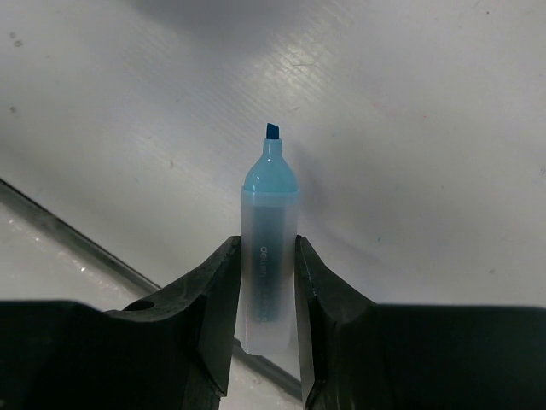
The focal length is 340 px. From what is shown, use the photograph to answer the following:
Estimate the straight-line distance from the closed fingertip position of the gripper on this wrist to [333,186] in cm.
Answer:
6.3

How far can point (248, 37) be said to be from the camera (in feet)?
0.58

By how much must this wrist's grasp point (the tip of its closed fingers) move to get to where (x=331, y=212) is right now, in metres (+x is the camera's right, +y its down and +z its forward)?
(0.036, -0.013, 0.047)

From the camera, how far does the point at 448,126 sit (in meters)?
0.18

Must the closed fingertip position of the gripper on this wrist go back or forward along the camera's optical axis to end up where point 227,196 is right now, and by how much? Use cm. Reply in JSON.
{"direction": "forward", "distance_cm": 5.1}

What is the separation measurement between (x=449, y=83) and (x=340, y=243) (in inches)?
4.11

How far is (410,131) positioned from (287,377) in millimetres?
178

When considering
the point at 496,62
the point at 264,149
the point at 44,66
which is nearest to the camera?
the point at 264,149

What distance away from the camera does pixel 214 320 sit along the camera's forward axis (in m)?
0.09

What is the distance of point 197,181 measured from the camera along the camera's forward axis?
0.657 feet

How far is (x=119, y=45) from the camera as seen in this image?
0.19m

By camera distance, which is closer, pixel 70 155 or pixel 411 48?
pixel 411 48

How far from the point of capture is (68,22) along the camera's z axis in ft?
0.61

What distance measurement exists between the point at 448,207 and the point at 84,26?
229 millimetres

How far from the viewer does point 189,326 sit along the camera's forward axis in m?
0.07

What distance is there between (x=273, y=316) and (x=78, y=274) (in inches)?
5.90

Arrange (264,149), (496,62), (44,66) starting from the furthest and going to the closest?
(44,66), (496,62), (264,149)

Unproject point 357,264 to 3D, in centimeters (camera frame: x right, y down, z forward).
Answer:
(4.7, 3.7, 20.2)

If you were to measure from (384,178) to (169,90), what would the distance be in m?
0.13

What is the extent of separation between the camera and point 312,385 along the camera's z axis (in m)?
0.07

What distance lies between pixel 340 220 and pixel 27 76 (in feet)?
0.67

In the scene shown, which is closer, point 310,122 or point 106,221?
point 310,122

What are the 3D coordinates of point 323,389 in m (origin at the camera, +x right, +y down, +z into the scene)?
(0.008, 0.036, 0.064)

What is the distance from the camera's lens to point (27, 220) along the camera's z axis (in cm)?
21.5

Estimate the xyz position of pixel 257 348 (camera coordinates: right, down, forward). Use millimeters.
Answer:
(-10, 65, 148)

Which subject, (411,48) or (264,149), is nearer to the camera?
(264,149)

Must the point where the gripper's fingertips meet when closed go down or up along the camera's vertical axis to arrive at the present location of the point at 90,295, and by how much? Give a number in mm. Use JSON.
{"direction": "down", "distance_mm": 43}
